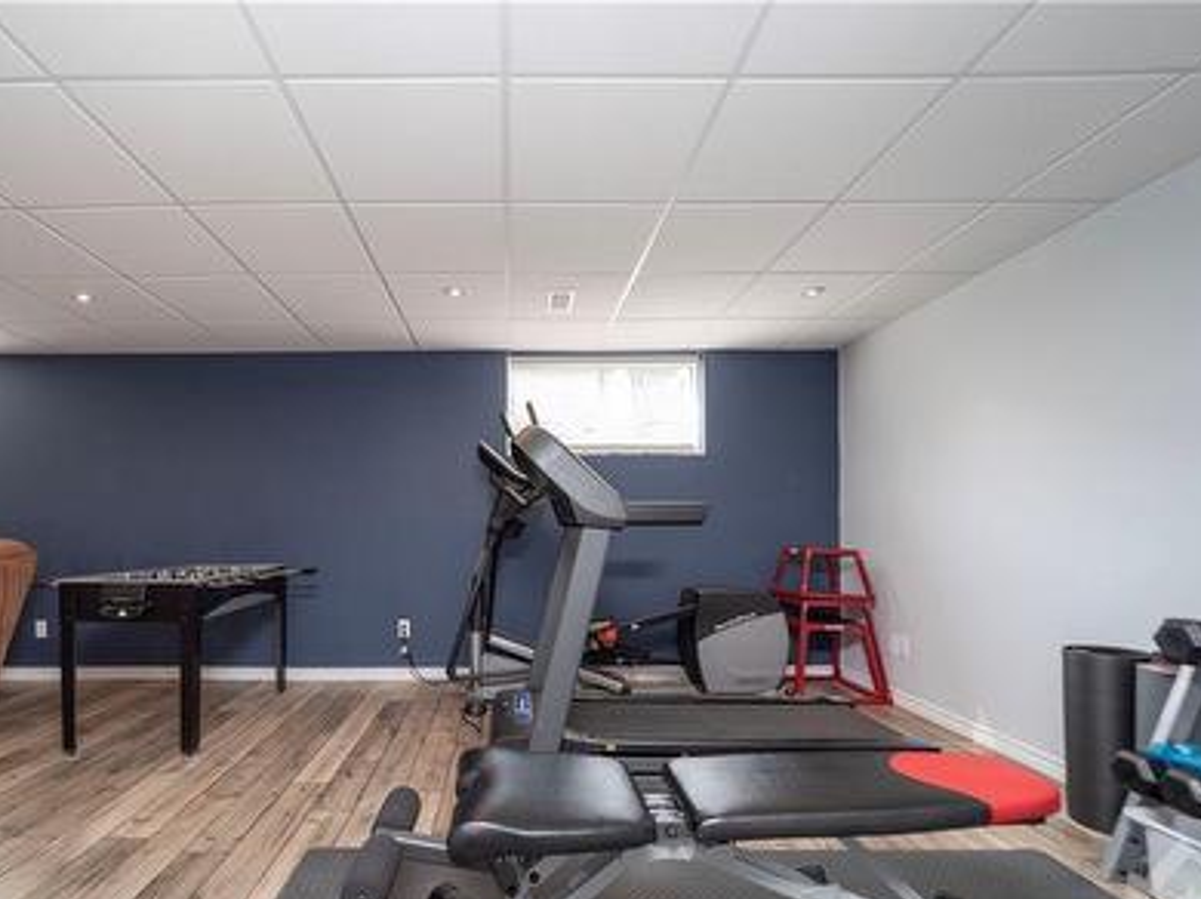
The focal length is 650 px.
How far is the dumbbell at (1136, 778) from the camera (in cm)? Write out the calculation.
Endpoints: (1119, 750), (1160, 799)
True size ≈ 17.1 cm
Size in the image = sqrt((1160 - 1119)^2 + (799 - 750)^2) = 64 px
Depth = focal length * true size / size in the image = 650 * 17.1 / 64 = 173.7 cm
